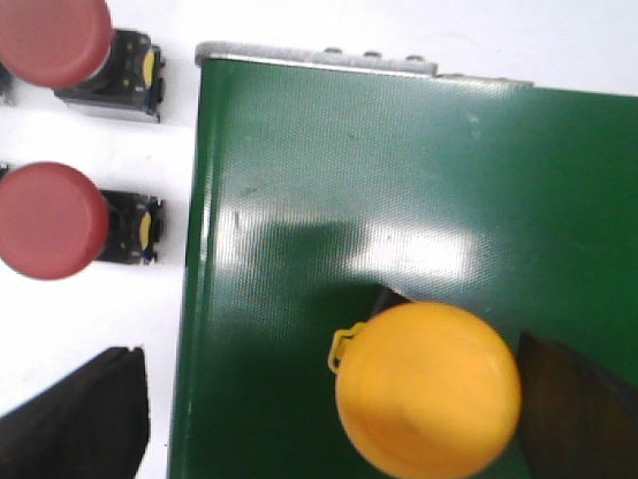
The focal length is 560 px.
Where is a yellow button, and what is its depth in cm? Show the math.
Position in the image: (427, 390)
Opposite edges: (336, 393), (519, 393)
Apparent span = 519 − 336 = 183 px
Real span ≈ 3.9 cm
Distance from the camera = focal length × real span ÷ apparent span = 560 × 3.9 ÷ 183 = 11.9 cm
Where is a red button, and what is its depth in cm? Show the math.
Position in the image: (46, 213)
Opposite edges: (47, 162), (47, 279)
Apparent span = 279 − 162 = 117 px
Real span ≈ 3.8 cm
Distance from the camera = focal length × real span ÷ apparent span = 560 × 3.8 ÷ 117 = 18.2 cm
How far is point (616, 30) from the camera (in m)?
0.254
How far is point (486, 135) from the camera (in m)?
0.190
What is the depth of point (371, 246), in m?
0.191
